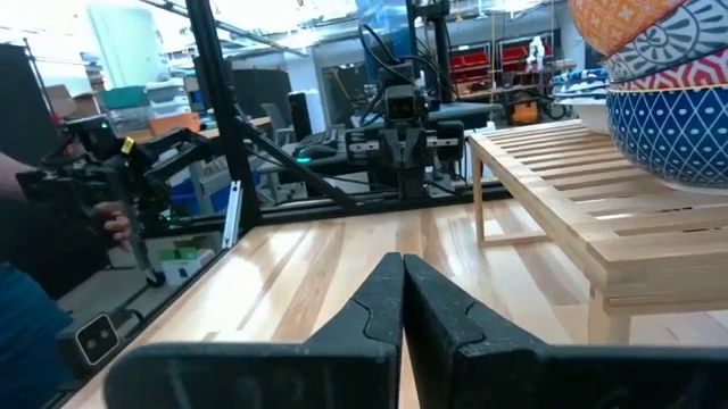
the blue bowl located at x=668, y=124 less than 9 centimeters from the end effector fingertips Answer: No
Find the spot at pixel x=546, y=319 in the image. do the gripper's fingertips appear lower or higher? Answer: Higher
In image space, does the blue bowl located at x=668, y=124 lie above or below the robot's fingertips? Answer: Above
